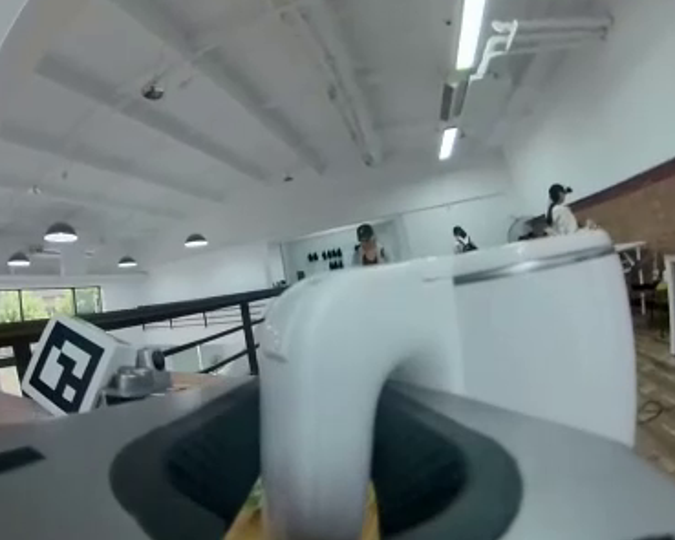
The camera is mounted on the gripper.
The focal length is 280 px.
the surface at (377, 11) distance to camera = 2.16 m
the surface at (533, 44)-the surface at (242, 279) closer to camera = The surface at (533, 44)
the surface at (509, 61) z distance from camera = 2.66 m
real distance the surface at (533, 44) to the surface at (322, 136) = 3.88 m
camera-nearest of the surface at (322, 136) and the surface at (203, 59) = The surface at (203, 59)
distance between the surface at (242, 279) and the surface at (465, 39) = 6.90 m
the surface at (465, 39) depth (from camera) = 1.96 m
